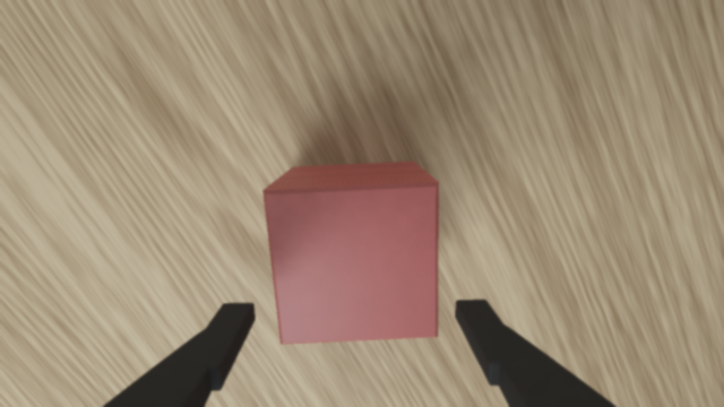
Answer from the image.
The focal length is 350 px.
* **hand-cam up/down offset from the tool axis to the cube seen at (x=354, y=252):** up 0.014 meters
* **hand-cam up/down offset from the tool axis to pixel (x=87, y=226):** up 0.005 meters
* **hand-cam up/down offset from the tool axis to pixel (x=272, y=136):** up 0.053 meters
* **hand-cam up/down offset from the tool axis to pixel (x=412, y=331):** down 0.019 meters
* **the cube seen at (x=354, y=252) forward distance from tips along the approach axis:** 0.016 meters
* **pixel (x=272, y=136) horizontal offset from tool tip:** left 0.042 meters
* **pixel (x=87, y=226) forward separation from the fingertips along the approach axis:** 0.080 meters
* **end effector lateral offset to pixel (x=87, y=226):** left 0.144 meters
